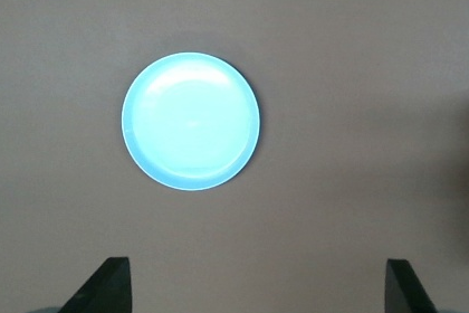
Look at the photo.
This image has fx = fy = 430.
Q: Quick one: is the light blue plate under 40cm wide? Yes or no?
A: yes
Q: What's the depth to the light blue plate?
A: 59.2cm
